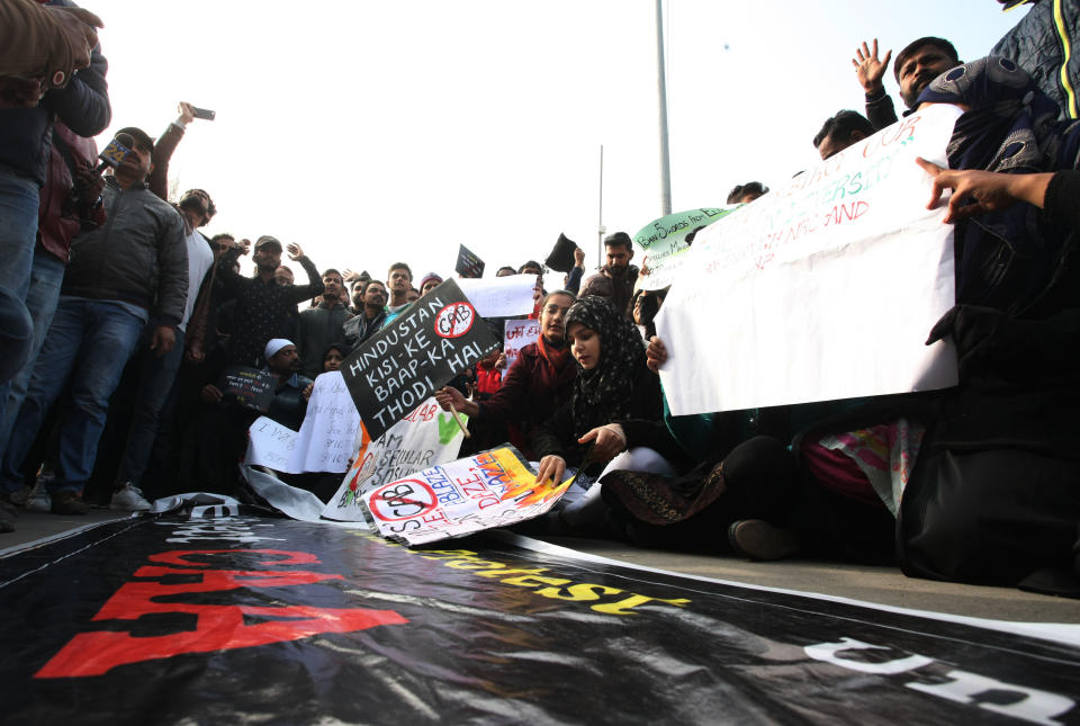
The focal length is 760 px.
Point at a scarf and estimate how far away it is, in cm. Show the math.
Pixel: (610, 367)
Edge pixels: (602, 422), (609, 301)
Apparent size = √((609 − 602)² + (422 − 301)²) = 121 px
Actual size ≈ 41.2 cm
Distance = focal length × actual size ÷ apparent size = 760 × 41.2 ÷ 121 = 258.8 cm
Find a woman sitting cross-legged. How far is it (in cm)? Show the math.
Pixel: (604, 414)
Edge pixels: (591, 531), (613, 306)
Apparent size = √((613 − 591)² + (531 − 306)²) = 226 px
Actual size ≈ 75.5 cm
Distance = focal length × actual size ÷ apparent size = 760 × 75.5 ÷ 226 = 253.9 cm
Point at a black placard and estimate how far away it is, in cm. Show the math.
Pixel: (415, 356)
Edge pixels: (357, 408), (473, 307)
Apparent size = √((473 − 357)² + (408 − 307)²) = 154 px
Actual size ≈ 61.6 cm
Distance = focal length × actual size ÷ apparent size = 760 × 61.6 ÷ 154 = 304.0 cm
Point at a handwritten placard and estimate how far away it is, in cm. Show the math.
Pixel: (819, 285)
Edge pixels: (671, 404), (959, 114)
Apparent size = √((959 − 671)² + (404 − 114)²) = 409 px
Actual size ≈ 100.5 cm
Distance = focal length × actual size ÷ apparent size = 760 × 100.5 ÷ 409 = 186.7 cm
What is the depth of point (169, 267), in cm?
305.2
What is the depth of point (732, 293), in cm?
207.7
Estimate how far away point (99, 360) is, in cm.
273.3
